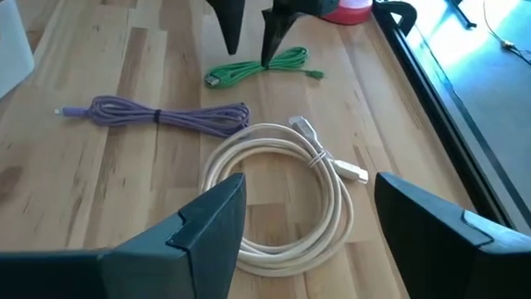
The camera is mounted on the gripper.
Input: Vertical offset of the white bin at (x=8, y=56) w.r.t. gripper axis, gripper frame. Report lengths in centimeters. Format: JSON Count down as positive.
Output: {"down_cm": -2.6}
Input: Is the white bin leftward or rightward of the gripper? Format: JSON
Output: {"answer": "left"}
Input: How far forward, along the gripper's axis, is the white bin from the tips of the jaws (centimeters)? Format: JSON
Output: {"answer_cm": 18.3}
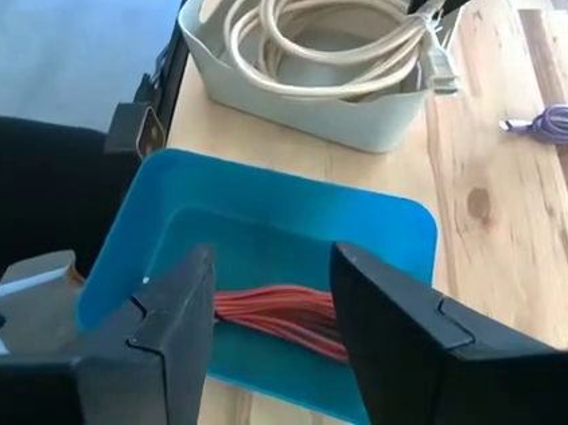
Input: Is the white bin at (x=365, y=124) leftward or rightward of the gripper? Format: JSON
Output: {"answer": "right"}
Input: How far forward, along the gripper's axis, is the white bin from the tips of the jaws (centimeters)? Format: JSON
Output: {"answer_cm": 21.9}
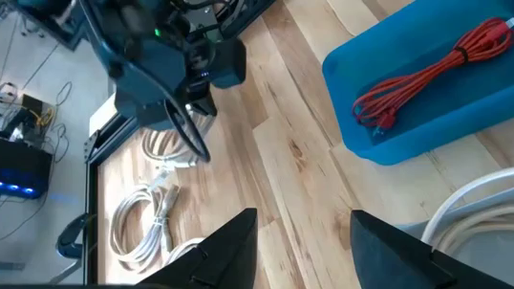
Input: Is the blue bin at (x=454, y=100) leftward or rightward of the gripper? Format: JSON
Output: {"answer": "right"}
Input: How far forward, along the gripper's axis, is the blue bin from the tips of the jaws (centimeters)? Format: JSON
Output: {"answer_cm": 21.7}
